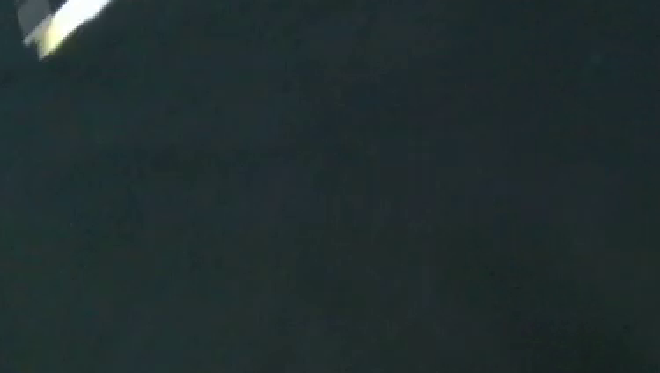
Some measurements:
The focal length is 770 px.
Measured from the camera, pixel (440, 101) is 17.5 centimeters away.
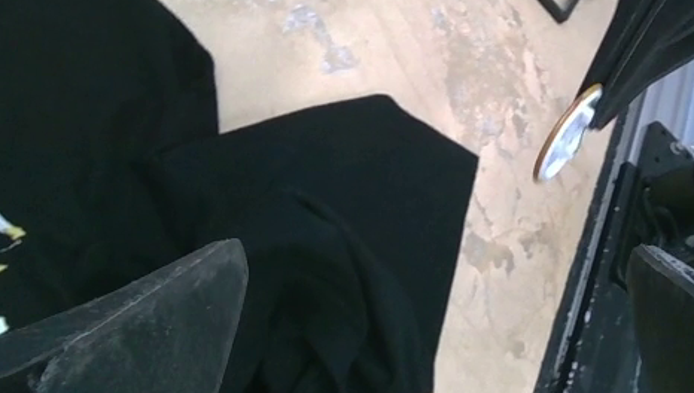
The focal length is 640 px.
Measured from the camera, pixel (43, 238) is 33.2 centimeters away.
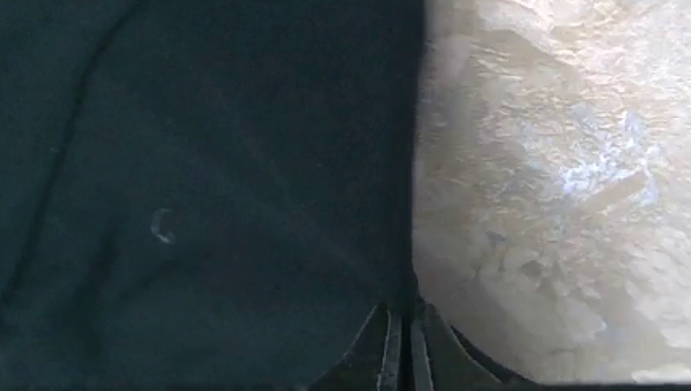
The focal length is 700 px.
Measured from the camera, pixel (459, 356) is 10.5 centimeters away.
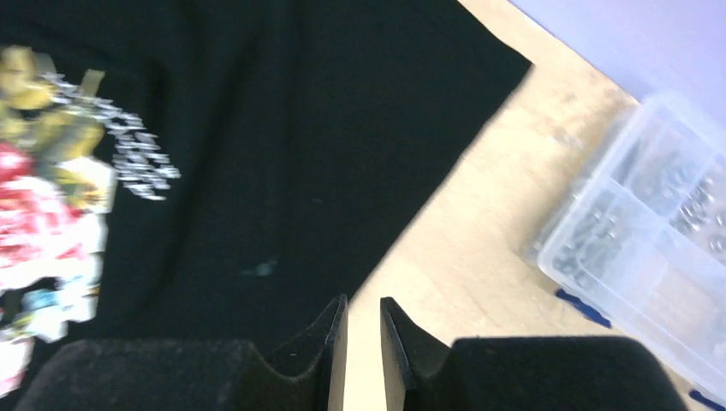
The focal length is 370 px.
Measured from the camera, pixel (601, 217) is 23.7 centimeters away.
